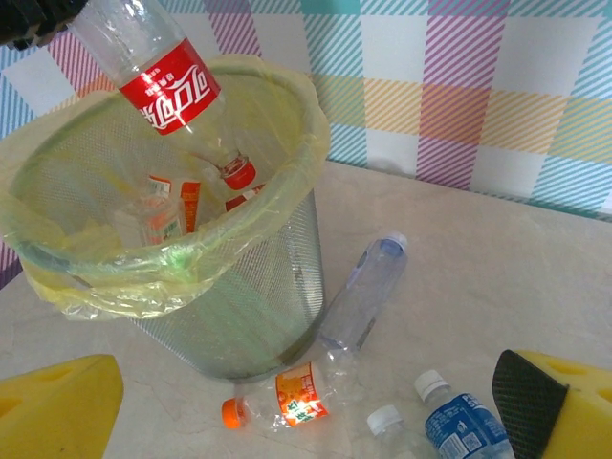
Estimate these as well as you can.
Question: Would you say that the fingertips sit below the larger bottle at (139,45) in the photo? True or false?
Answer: True.

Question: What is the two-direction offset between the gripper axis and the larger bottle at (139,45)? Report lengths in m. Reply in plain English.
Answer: The in-plane displacement from the gripper axis to the larger bottle at (139,45) amounts to 0.110 m left and 0.074 m up.

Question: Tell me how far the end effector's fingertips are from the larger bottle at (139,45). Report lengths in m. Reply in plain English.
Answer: The gap is 0.245 m.

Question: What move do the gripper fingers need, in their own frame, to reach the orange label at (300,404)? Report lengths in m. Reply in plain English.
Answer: Approximately 0.003 m left, 0.251 m down and 0.194 m forward.

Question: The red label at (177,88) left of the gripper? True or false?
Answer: true

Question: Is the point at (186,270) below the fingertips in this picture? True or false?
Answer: False.

